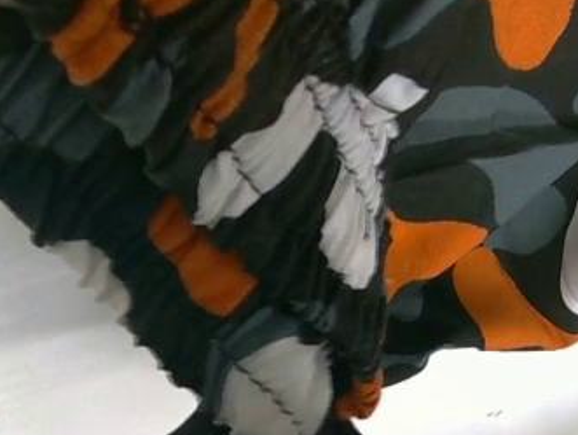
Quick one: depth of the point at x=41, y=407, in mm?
169 millimetres
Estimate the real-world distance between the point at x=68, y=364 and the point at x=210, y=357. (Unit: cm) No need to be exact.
9 centimetres
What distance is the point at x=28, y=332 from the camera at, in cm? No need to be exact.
15 centimetres
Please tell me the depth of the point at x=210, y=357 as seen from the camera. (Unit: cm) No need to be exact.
9 centimetres
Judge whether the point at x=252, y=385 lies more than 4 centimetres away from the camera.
Yes
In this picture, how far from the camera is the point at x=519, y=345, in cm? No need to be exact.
18 centimetres
